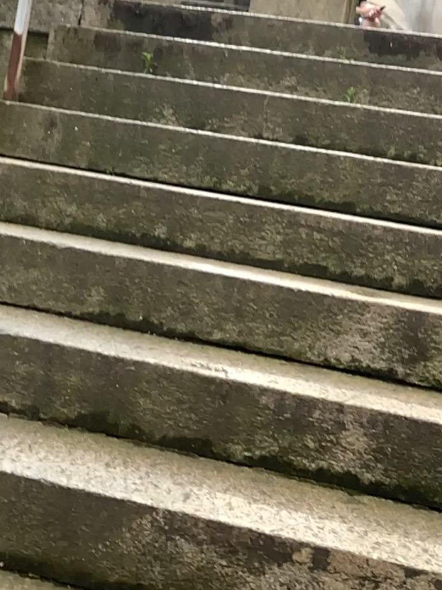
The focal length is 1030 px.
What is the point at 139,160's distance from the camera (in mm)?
2943

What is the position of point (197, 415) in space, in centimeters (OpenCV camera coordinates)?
(-5, 23, 201)

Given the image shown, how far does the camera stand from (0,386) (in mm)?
2072

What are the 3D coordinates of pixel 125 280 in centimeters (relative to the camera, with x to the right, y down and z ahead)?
(-22, -3, 238)

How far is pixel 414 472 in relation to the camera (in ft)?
6.45

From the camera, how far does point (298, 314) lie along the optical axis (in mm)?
2309

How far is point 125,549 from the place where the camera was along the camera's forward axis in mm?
1729

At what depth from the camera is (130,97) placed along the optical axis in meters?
3.27

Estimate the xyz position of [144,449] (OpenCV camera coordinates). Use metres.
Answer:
(-0.15, 0.29, 2.00)

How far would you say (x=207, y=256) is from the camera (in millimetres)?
2601

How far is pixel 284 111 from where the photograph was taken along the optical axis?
10.6 feet

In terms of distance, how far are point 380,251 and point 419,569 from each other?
107cm

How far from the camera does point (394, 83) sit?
3.43 meters
